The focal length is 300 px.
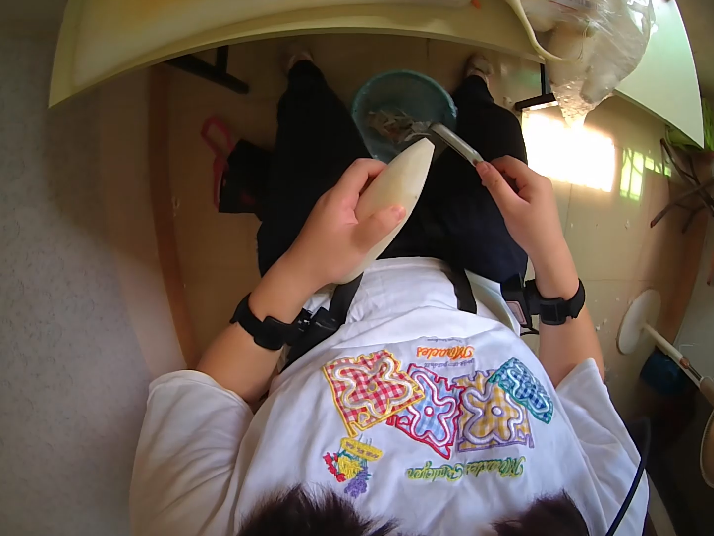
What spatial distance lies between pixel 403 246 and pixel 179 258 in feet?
3.260

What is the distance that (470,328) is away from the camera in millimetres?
309

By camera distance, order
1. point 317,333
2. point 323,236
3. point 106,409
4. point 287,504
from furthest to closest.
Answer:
1. point 106,409
2. point 317,333
3. point 323,236
4. point 287,504

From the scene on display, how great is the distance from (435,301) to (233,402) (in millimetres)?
241

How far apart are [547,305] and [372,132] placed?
77.7cm

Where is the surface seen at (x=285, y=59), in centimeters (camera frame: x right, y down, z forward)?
(-21.5, -65.2, 76.8)

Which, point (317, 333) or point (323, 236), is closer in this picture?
point (323, 236)

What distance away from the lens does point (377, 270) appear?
1.268 feet

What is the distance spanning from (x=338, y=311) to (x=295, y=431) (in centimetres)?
17.2

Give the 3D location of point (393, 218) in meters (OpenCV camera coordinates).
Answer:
(0.030, -0.041, 0.251)

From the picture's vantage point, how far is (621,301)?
1.189 meters

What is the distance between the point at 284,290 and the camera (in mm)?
280

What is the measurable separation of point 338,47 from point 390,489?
98.3 cm

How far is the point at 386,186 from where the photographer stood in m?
0.259

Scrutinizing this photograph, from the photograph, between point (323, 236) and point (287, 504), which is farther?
point (323, 236)

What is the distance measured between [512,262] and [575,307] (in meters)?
0.146

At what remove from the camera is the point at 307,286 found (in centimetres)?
28.0

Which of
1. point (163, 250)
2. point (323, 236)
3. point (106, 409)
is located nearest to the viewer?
point (323, 236)

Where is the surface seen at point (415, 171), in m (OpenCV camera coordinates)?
(0.051, -0.083, 0.250)

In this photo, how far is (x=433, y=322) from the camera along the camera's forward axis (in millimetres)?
306

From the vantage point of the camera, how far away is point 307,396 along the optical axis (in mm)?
218

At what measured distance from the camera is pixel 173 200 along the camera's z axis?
97.6cm
